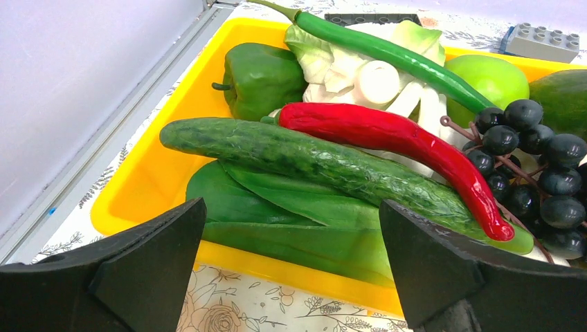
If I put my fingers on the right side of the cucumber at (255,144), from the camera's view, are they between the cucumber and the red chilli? yes
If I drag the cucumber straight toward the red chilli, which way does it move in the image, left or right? right
